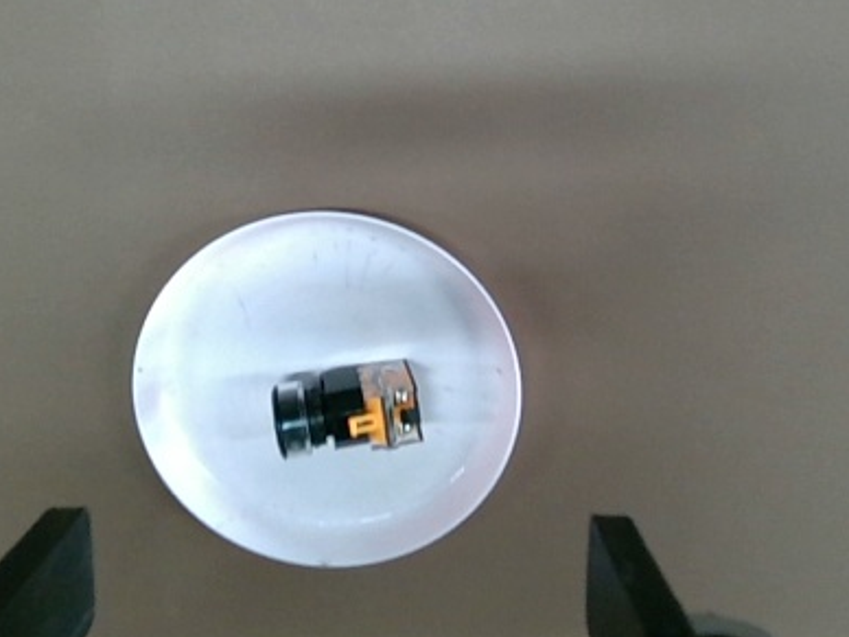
The plate — how wide is it in reality?
A: 382 millimeters
B: 793 millimeters
C: 184 millimeters
D: 89 millimeters
C

Depth of the plate from the viewer?
A: 878 millimeters
B: 4106 millimeters
C: 406 millimeters
D: 1898 millimeters
C

